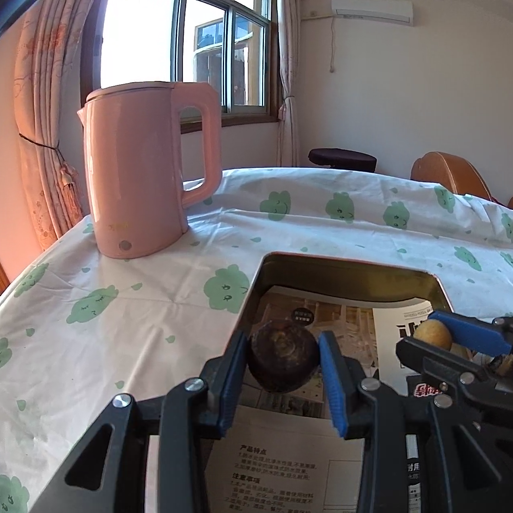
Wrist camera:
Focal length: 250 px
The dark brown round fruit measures 1.4 inches across.
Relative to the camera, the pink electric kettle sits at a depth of 8.9 inches.
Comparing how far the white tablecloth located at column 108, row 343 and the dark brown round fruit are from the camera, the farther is the white tablecloth.
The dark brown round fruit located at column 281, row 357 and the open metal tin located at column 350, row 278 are 4.5 inches apart.
